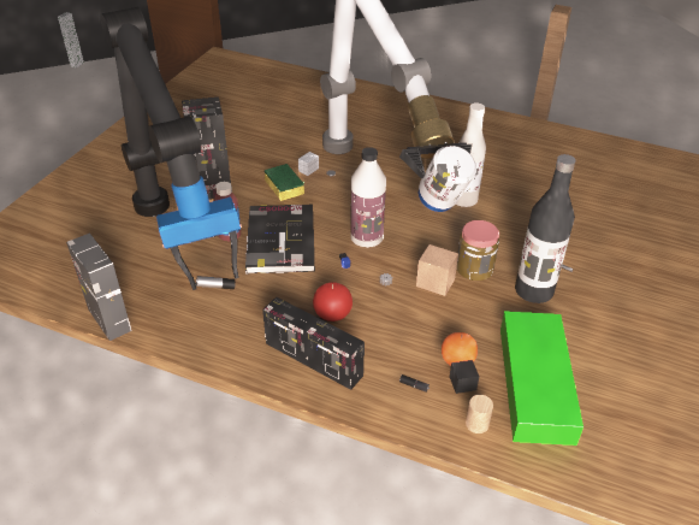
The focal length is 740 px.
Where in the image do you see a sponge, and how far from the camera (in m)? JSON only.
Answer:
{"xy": [284, 182], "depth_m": 1.633}

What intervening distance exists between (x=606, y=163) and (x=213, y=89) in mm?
1036

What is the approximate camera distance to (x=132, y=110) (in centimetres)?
138.8

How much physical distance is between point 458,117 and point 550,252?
0.696 metres

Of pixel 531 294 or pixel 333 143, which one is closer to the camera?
pixel 531 294

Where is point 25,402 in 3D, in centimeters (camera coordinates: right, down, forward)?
(-101.2, 43.9, 233.3)

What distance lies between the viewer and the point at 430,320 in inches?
53.63

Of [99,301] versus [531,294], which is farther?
[531,294]

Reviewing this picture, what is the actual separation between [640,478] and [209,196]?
102.6cm

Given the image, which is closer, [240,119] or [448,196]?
[448,196]

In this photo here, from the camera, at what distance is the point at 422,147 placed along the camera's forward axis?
1.418 meters

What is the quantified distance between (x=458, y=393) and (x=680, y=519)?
38.0cm

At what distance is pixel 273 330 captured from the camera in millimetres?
1275

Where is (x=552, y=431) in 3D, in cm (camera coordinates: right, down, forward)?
(31.7, 26.3, 114.0)

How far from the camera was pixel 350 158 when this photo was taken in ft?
5.773

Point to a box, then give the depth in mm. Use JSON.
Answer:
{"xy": [99, 285], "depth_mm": 1237}

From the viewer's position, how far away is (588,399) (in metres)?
1.229

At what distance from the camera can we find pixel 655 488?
3.621 feet

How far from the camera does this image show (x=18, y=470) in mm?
2153
